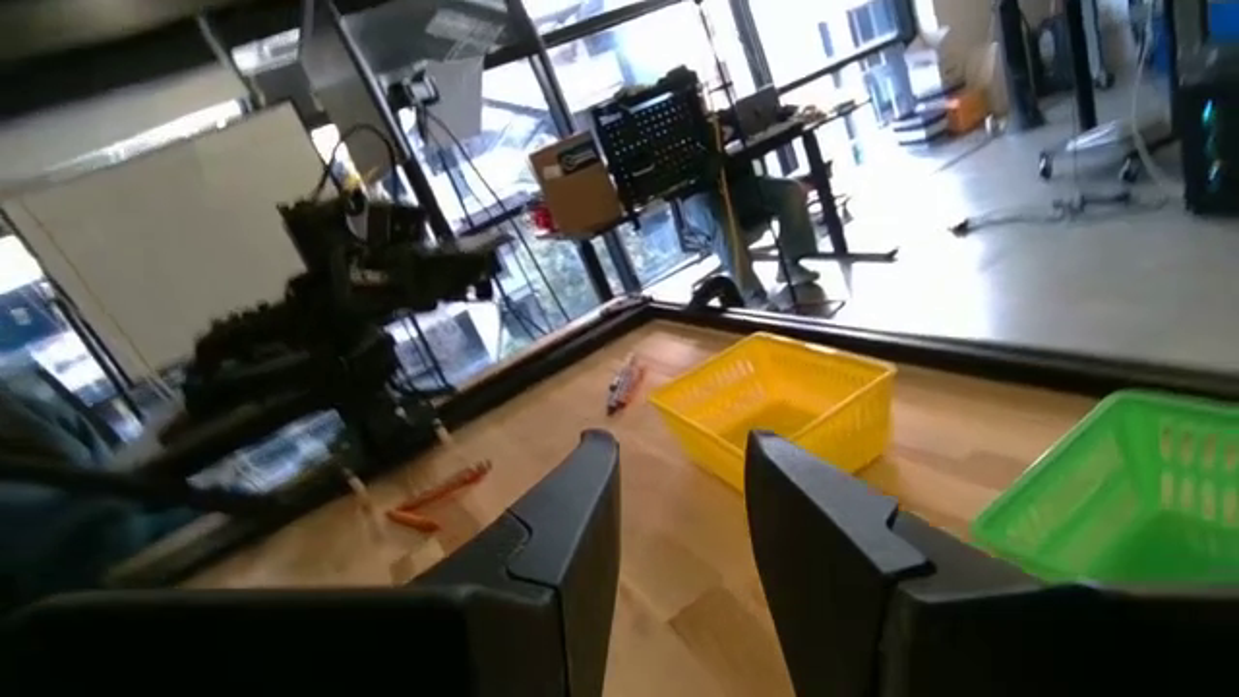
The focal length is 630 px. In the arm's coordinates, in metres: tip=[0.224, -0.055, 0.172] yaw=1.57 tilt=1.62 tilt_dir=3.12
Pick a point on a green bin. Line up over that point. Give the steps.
Green bin: pixel (1116, 514)
Where the gripper would land: below the picture
Offset right in the picture ≈ 0.150 m
Offset up in the picture ≈ 0.142 m
Picture right, in the arm's axes = (cos(yaw), sin(yaw)) = (cos(1.57), sin(1.57)) = (0.001, 1.000)
Picture up, in the arm's axes = (-sin(yaw), cos(yaw)) = (-1.000, 0.001)
Move = offset right × picture right + offset up × picture up = 0.150 × (0.001, 1.000) + 0.142 × (-1.000, 0.001) = (-0.142, 0.150) m
Goal = tip + move = (0.224, -0.055) + (-0.142, 0.150) = (0.082, 0.095) m
Length of the move = √((-0.142)² + 0.150²) = 0.207 m
Already lined up (within 0.02 m)? 0.207 ≥ 0.02, so no
